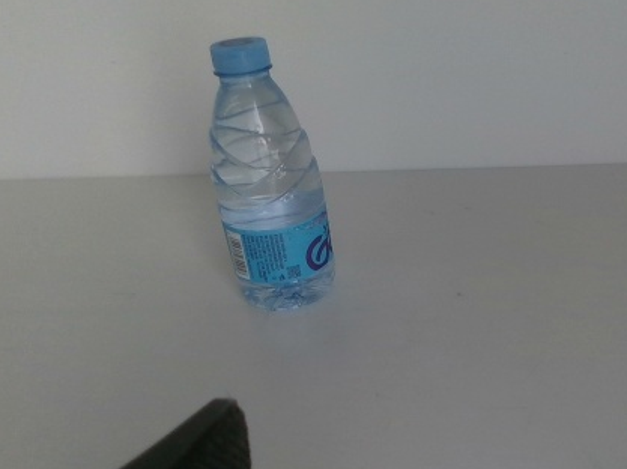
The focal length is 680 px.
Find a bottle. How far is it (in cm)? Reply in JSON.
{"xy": [266, 181], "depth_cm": 38.5}
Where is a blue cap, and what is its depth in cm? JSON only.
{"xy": [241, 53], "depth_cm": 36.3}
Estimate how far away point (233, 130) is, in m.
0.376
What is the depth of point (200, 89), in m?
0.622
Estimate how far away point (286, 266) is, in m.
0.413
